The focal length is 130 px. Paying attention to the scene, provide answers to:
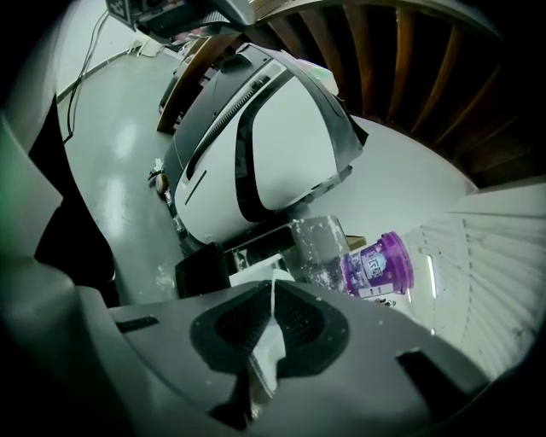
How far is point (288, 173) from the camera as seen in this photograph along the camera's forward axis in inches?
14.47

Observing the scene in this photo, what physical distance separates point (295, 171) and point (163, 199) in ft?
2.67

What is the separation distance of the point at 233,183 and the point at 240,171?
0.05 metres

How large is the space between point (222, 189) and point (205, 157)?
0.14m

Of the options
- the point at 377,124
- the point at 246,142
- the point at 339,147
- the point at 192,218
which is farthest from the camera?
the point at 377,124

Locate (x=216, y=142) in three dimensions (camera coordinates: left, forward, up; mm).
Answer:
(193, 386, 251)

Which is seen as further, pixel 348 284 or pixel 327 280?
pixel 348 284

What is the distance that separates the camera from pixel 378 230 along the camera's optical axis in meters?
1.16

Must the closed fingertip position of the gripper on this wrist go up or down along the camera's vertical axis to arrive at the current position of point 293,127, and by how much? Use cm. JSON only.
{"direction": "up", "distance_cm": 28.6}

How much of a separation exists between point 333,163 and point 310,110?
0.16 meters

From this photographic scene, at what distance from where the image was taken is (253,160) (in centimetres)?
36.8

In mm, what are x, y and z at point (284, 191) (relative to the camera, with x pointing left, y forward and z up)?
(-39, 419, 80)

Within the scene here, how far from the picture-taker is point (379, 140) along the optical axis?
101.9 cm

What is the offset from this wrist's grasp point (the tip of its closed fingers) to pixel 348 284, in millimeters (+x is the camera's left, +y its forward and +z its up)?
(-198, 168, -120)

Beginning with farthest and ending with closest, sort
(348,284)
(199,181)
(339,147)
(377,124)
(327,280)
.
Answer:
(377,124) → (199,181) → (339,147) → (348,284) → (327,280)

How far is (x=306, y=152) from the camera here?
0.32 meters

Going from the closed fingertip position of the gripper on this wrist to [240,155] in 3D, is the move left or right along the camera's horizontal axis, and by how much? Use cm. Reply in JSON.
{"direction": "left", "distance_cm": 9.4}

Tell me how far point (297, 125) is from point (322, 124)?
0.209ft

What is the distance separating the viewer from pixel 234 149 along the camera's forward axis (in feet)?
1.21

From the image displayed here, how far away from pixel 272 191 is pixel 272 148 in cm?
13.5

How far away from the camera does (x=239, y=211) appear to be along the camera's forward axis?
465 mm

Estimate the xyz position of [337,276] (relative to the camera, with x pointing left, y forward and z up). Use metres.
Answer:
(-0.144, 0.253, -0.134)

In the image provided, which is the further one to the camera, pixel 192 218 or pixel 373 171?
pixel 373 171

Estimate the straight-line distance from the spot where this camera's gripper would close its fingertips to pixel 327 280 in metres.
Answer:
0.15

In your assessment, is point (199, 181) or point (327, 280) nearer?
point (327, 280)

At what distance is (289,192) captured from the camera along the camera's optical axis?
432mm

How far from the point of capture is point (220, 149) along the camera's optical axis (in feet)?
1.27
